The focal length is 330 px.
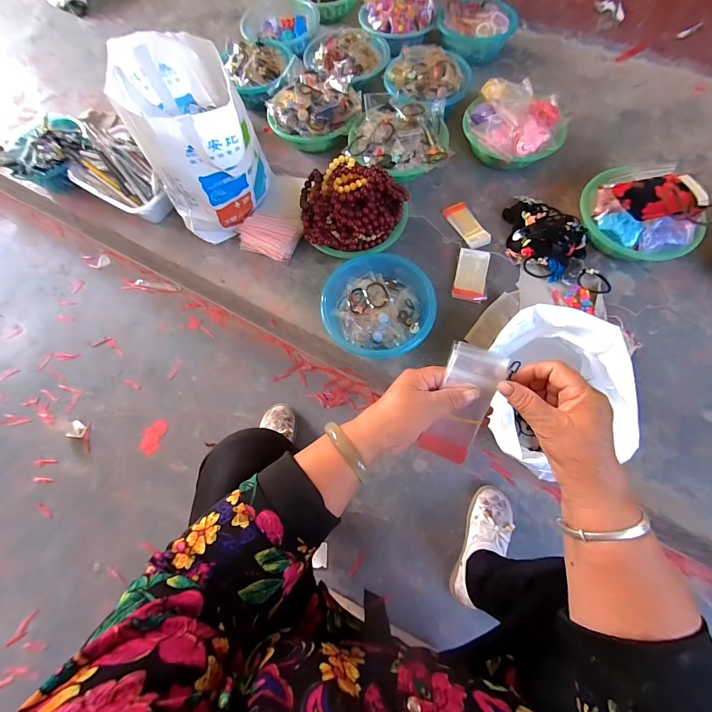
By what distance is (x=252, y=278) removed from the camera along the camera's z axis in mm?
781

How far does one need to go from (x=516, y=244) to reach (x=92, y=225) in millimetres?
1126

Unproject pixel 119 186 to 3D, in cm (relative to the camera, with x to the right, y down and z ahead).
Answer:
(-55.8, -40.2, 77.8)

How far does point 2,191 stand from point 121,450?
3.116ft

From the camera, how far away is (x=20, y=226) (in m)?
1.081

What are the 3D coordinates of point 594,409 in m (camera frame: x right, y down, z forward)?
(0.198, 0.045, 0.274)

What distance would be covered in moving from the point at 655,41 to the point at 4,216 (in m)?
2.107

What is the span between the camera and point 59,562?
2.589 feet

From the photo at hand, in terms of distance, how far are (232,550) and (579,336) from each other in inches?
23.47

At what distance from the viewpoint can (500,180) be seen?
853 millimetres

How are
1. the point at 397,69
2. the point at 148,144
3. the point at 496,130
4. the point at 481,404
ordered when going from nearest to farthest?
1. the point at 481,404
2. the point at 148,144
3. the point at 496,130
4. the point at 397,69

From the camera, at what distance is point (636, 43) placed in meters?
0.971

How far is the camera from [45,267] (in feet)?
3.438

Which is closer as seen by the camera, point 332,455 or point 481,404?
point 332,455

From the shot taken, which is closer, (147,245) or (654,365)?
(654,365)

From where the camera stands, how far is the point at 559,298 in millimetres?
716

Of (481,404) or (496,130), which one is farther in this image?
(496,130)

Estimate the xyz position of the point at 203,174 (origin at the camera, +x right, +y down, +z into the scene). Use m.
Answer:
(-0.291, -0.347, 0.627)

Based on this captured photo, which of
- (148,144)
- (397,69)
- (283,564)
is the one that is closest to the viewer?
(283,564)

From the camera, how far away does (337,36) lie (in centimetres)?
93.6

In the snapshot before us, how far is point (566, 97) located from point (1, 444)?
1834 mm

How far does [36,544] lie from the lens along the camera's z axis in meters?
0.796

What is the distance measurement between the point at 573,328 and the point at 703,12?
105.3 centimetres
